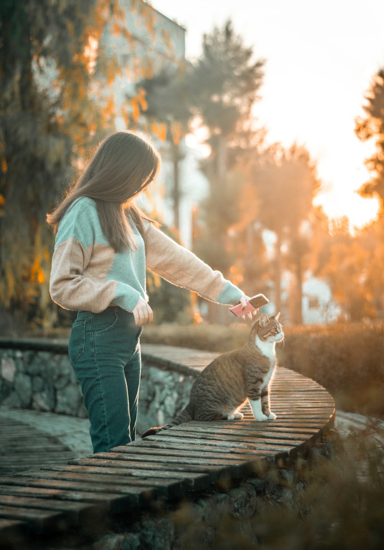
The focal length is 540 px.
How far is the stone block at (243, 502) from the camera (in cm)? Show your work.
Edge pixels: (244, 483), (243, 517)
Actual span: about 14.3 cm
Span in pixels = sqrt((244 - 243)^2 + (517 - 483)^2) = 34 px
Depth = focal length * actual span / span in pixels = 540 * 14.3 / 34 = 227.1 cm
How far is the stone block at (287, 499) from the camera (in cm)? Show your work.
Edge pixels: (290, 489), (283, 505)
Actual span: about 8.4 cm
Span in pixels = sqrt((290 - 283)^2 + (505 - 489)^2) = 17 px
Depth = focal length * actual span / span in pixels = 540 * 8.4 / 17 = 266.8 cm
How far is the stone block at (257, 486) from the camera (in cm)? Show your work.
Edge pixels: (246, 482), (265, 482)
Actual span: about 8.6 cm
Span in pixels = 265 - 246 = 19 px
Depth = focal length * actual span / span in pixels = 540 * 8.6 / 19 = 244.4 cm
